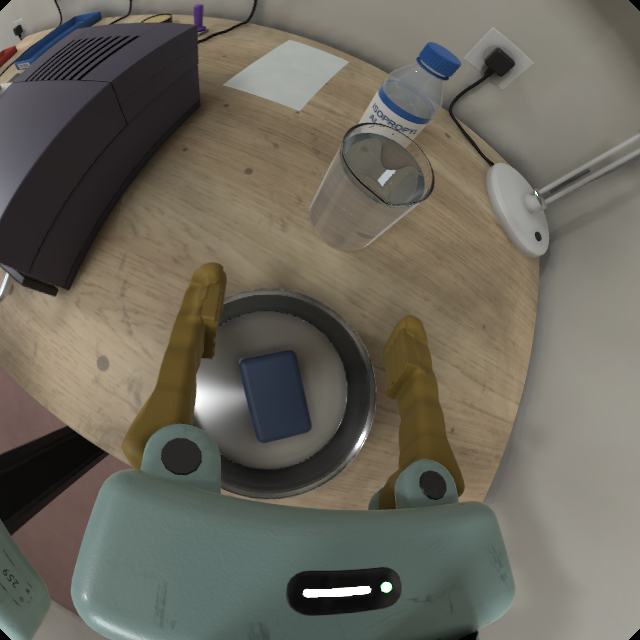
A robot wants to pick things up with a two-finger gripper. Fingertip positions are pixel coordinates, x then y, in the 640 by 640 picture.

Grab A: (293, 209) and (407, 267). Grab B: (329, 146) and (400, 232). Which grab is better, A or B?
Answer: B

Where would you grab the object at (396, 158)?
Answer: [[320, 155], [410, 225]]

